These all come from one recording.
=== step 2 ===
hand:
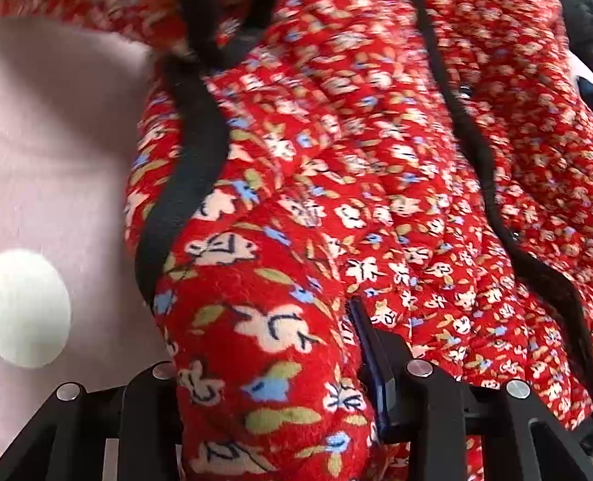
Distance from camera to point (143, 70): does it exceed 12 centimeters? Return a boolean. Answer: true
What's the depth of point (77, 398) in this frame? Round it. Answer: 6 centimeters
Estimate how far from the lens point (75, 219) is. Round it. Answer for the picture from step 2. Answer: 16 centimeters
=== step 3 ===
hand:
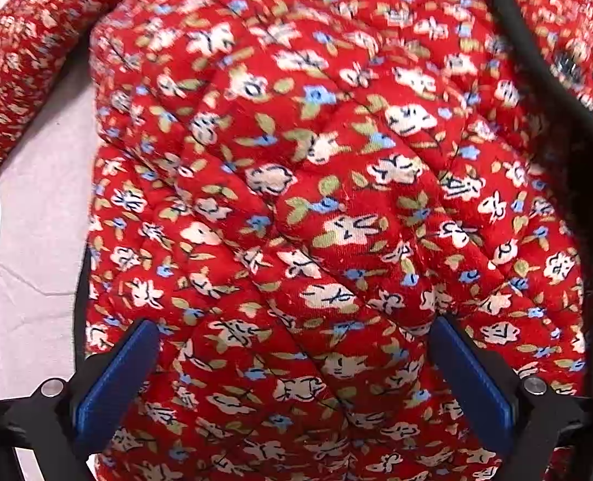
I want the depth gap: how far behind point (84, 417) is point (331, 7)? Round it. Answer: 8 centimeters
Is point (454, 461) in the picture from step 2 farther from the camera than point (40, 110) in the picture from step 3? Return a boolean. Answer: false
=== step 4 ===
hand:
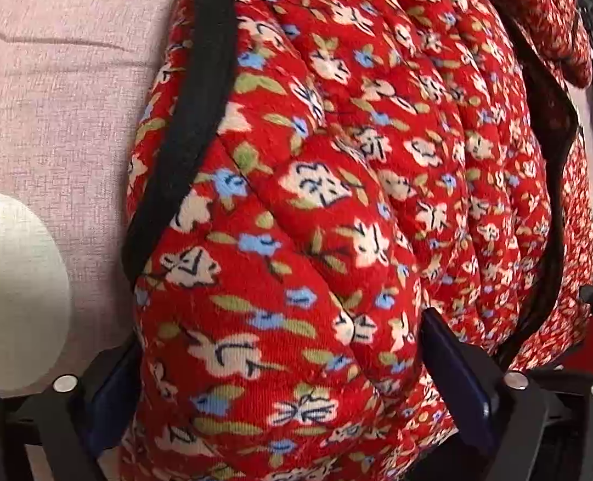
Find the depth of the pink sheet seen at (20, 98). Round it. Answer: 8 centimeters
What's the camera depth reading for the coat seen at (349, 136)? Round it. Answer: 10 centimeters
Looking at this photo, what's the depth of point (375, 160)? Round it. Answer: 10 centimeters
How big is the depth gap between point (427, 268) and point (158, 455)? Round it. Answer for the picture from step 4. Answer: 4 centimeters
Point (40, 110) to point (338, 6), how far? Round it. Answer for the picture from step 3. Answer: 25 centimeters
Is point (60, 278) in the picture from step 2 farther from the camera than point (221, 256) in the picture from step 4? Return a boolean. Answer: true
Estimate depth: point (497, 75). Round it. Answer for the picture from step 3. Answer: 13 centimeters
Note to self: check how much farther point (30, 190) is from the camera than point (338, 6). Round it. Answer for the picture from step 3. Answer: 6 centimeters
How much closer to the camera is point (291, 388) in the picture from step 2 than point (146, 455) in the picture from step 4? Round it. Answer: 2 centimeters
